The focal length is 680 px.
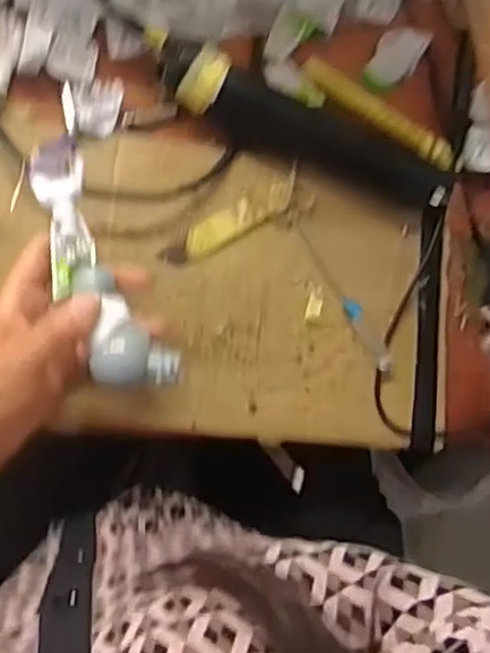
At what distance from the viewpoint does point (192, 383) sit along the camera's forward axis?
46.2 cm

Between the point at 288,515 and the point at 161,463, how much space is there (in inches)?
4.37

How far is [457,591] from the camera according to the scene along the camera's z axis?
0.833ft

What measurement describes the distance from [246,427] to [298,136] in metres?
0.201

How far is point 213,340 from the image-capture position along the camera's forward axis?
1.522 feet

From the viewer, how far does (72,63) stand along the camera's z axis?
0.434m

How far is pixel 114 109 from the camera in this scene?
0.443 m

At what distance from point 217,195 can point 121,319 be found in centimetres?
13.1

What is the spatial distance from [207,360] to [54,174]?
0.161 meters

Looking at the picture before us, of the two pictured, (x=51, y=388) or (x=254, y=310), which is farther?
(x=254, y=310)

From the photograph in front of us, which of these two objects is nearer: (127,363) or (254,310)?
(127,363)

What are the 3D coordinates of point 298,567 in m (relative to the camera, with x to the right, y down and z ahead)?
(0.021, 0.096, 0.297)

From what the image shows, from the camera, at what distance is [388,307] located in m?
0.484

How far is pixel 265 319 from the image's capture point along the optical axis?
18.56 inches

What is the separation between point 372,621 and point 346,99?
0.346 meters

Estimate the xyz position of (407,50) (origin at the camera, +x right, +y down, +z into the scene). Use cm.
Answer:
(11.7, -20.2, 48.2)

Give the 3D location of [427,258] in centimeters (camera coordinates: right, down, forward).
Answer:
(12.8, -5.2, 49.5)

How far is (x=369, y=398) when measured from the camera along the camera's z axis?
485mm

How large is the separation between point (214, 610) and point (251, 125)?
312mm

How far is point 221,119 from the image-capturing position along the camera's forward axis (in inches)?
18.09
